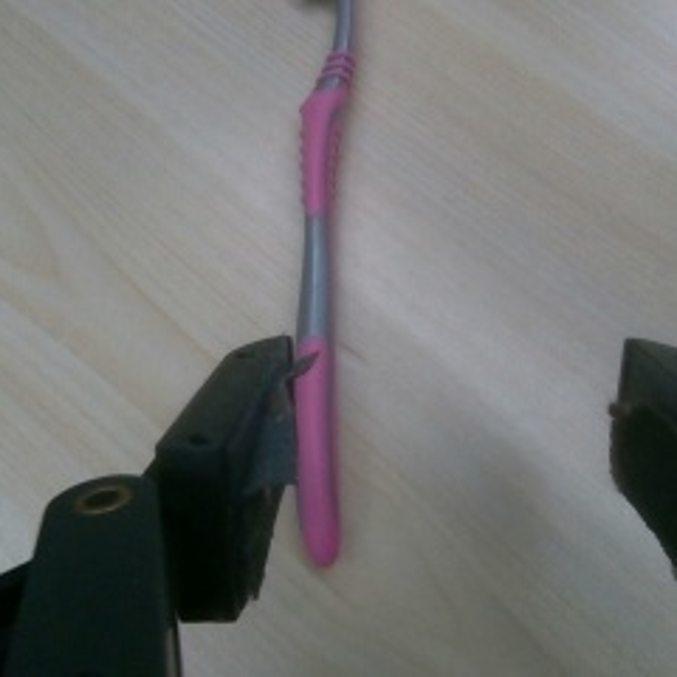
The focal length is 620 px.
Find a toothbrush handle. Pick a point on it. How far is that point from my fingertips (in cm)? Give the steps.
Where the fingertips would meet: at (447, 373), depth ≈ 11.2 cm
Toothbrush handle: at (317, 424), depth ≈ 13.8 cm
Ahead = object depth - fingertip depth = 13.8 - 11.2 = 2.6 cm
Right of the fingertips ≈ -2.7 cm
Down from the fingertips ≈ 1.3 cm
Distance = √(ahead² + right² + down²) = √(2.6² + (-2.7)² + 1.3²) = 4.0 cm
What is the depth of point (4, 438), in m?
0.15
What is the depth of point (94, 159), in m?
0.17
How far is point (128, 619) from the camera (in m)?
0.05
